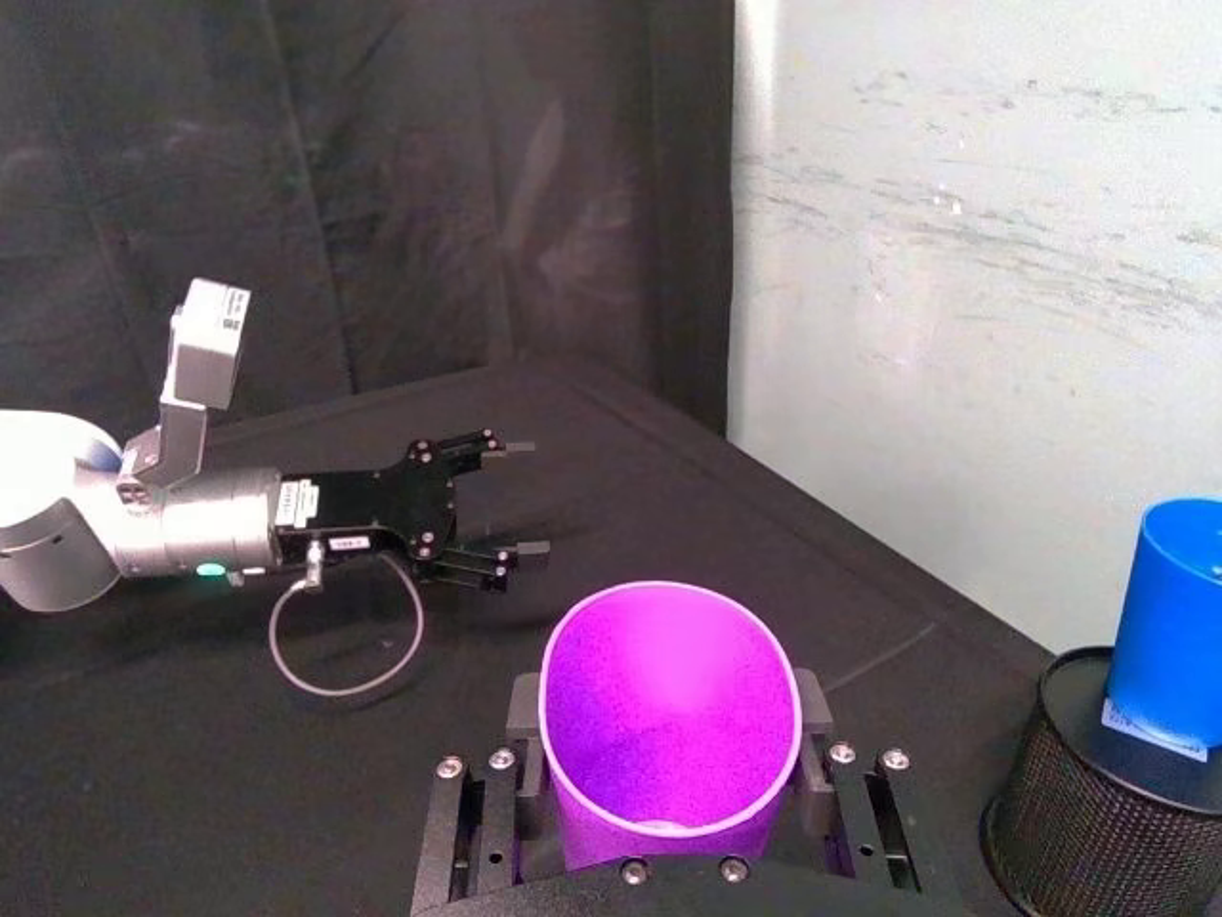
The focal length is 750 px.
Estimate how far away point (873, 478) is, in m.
0.94
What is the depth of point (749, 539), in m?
0.58
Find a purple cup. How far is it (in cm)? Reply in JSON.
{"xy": [669, 688], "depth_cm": 17.1}
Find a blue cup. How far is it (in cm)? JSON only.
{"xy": [1165, 686], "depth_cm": 28.2}
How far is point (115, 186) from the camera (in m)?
0.66
